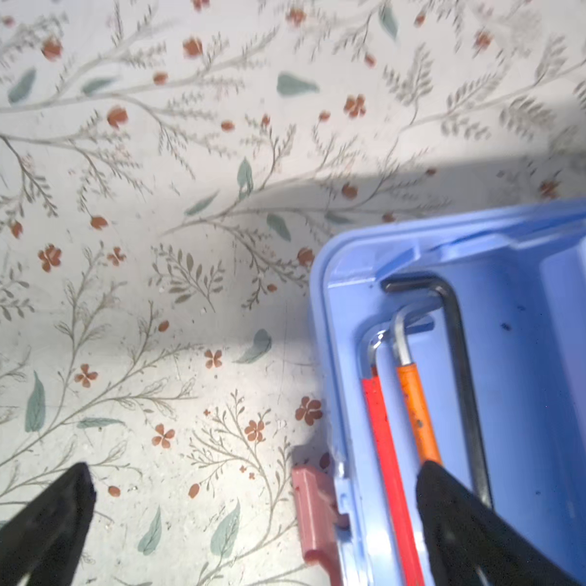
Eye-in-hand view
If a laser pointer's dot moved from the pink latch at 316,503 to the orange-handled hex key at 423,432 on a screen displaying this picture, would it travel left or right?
right
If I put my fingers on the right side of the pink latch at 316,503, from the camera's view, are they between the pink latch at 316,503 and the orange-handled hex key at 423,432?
yes
